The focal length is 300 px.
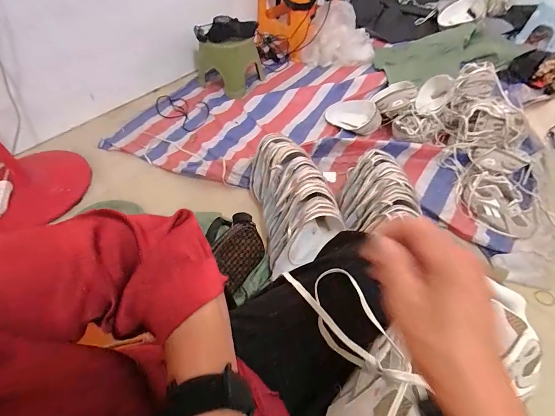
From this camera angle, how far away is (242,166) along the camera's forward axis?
116.5 centimetres

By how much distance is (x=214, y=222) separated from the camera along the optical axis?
3.102 feet

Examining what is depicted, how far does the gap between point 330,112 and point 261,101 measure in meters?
0.364

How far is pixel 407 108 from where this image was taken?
3.976 feet

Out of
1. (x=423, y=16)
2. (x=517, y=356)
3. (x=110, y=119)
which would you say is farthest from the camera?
(x=423, y=16)

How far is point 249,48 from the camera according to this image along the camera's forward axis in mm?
1541

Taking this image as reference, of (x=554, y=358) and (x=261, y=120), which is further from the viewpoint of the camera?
(x=261, y=120)

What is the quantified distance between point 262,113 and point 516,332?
1.335 m

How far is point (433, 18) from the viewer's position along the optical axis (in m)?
1.969

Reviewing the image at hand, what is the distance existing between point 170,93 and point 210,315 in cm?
180.3

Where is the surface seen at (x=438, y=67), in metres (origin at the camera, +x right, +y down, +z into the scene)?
(0.905, -0.791, 1.687)

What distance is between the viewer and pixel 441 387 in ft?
0.543

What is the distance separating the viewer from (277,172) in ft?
3.296

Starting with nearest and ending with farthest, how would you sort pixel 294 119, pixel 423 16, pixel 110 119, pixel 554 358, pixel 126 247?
pixel 126 247 < pixel 554 358 < pixel 294 119 < pixel 110 119 < pixel 423 16

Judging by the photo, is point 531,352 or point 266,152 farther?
point 266,152

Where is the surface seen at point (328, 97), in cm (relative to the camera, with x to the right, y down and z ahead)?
(25.5, -55.3, 150.2)

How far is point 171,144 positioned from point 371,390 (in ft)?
4.166

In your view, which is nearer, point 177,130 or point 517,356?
point 517,356

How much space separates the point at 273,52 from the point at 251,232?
1.485 meters

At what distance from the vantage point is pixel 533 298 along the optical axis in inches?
33.94

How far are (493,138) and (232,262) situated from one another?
1.068 metres

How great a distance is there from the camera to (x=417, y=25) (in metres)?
2.003

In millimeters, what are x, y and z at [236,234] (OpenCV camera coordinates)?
(-115, 73, 844)
